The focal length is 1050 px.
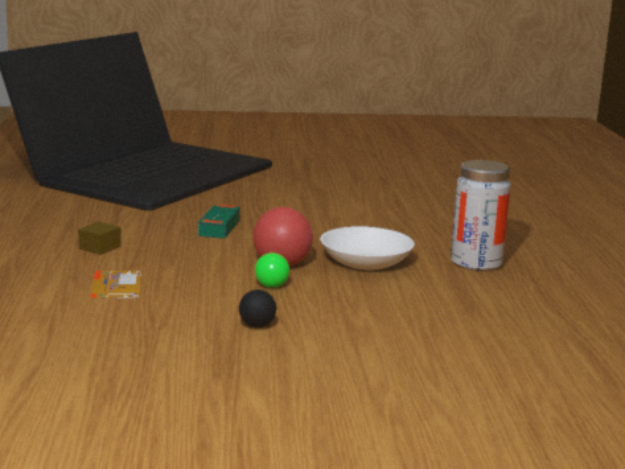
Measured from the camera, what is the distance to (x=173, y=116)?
2.090 meters

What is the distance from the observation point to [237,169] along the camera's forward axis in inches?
65.65

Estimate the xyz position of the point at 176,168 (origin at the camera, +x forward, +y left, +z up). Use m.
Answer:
(1.658, 0.216, 0.105)

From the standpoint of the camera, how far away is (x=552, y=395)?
0.983 meters

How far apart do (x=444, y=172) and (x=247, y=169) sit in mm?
329

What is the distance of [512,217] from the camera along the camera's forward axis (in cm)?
152.0

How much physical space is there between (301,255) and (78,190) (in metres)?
0.442

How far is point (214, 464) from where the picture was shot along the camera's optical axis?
32.87 inches

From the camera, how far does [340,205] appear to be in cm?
154.3

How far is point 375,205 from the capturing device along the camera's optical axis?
1.550 meters

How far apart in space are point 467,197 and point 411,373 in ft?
1.065

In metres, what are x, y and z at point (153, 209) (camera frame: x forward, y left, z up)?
(1.481, 0.225, 0.036)

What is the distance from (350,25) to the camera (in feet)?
6.980

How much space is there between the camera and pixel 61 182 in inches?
61.20

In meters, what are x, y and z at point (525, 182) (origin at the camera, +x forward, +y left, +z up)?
(1.705, -0.339, 0.082)

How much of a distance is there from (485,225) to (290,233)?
0.235 meters
